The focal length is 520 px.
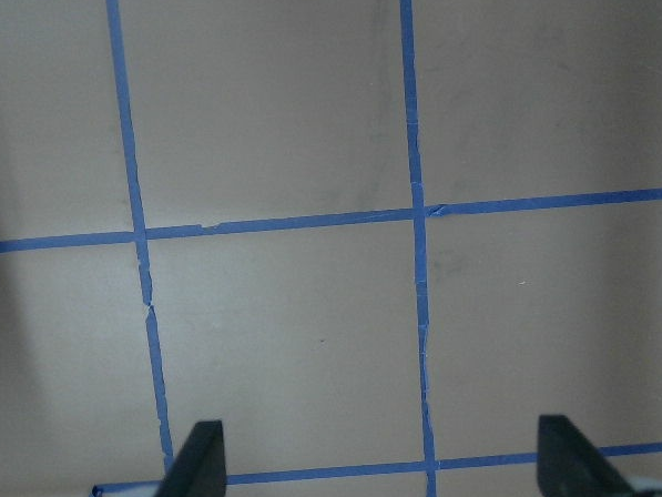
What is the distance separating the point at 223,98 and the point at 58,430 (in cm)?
34.1

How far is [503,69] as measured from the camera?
43.1 centimetres

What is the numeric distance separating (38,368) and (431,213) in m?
0.38

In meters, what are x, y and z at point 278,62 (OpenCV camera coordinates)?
(-0.044, -0.156, 0.432)

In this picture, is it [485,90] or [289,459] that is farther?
[289,459]

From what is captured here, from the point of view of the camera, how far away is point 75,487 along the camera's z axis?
1.607ft

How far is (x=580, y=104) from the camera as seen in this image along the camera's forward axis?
0.43m

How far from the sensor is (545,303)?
46.1cm

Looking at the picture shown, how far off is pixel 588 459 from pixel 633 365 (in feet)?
1.37

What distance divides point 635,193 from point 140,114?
43.4 cm

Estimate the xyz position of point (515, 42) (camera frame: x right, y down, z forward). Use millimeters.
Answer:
(154, -173, 428)

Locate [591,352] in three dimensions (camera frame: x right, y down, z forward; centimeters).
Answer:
(23.8, 9.5, 46.7)

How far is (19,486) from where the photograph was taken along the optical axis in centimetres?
49.0

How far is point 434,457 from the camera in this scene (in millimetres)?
483

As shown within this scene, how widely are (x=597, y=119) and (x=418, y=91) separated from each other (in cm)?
15.5

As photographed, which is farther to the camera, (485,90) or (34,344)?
(34,344)

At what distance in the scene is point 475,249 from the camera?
454 mm

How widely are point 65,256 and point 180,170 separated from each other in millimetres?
129

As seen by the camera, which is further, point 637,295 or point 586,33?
point 637,295

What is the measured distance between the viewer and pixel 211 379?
0.47 m

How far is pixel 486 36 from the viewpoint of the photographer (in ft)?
1.40
